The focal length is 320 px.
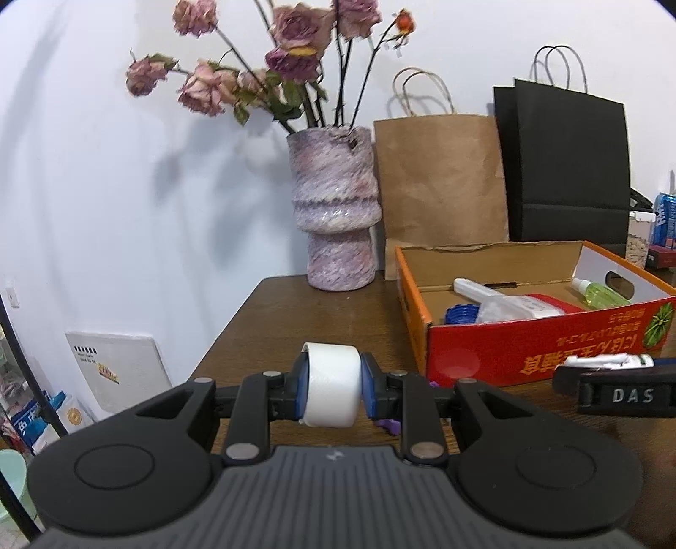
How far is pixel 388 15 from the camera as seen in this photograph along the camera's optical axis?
1.354ft

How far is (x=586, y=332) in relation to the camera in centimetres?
21.3

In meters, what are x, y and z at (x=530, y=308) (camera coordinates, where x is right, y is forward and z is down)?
(0.176, 0.246, 0.024)

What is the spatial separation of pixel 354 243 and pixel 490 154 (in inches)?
10.57

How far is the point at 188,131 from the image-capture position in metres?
0.526

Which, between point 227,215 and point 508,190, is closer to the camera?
point 508,190

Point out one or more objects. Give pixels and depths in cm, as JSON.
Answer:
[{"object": "white tape roll", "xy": [332, 382], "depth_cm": 11.9}]

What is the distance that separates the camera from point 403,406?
81 millimetres

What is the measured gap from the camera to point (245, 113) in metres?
0.361

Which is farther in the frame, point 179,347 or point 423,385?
point 179,347

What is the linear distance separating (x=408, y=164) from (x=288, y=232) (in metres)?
0.252

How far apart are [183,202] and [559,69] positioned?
82.4 cm

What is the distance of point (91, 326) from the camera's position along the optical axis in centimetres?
73.1

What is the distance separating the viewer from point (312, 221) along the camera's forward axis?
0.440m

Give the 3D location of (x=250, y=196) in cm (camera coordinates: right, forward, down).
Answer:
(-16.1, 56.4, -16.2)

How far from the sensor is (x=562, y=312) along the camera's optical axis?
0.260 meters

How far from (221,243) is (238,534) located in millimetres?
618

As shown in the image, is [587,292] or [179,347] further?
[179,347]
